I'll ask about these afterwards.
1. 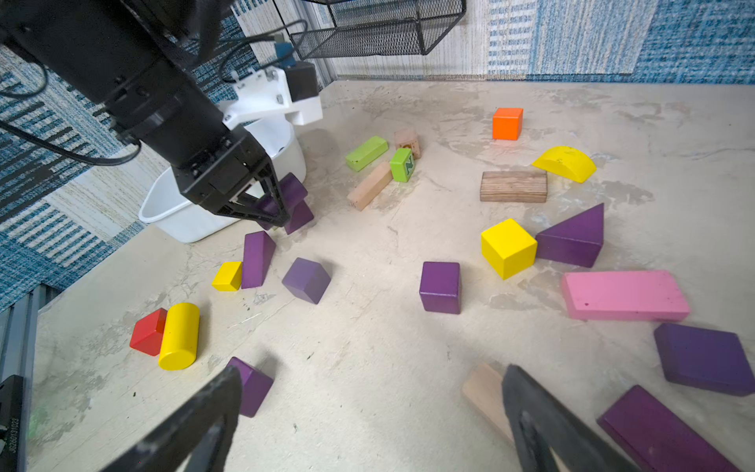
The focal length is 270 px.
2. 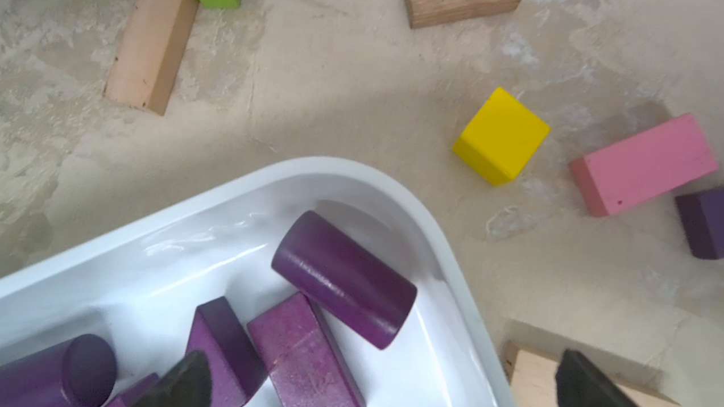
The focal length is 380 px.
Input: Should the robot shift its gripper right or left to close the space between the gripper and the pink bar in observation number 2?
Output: right
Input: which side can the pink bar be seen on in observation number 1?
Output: right
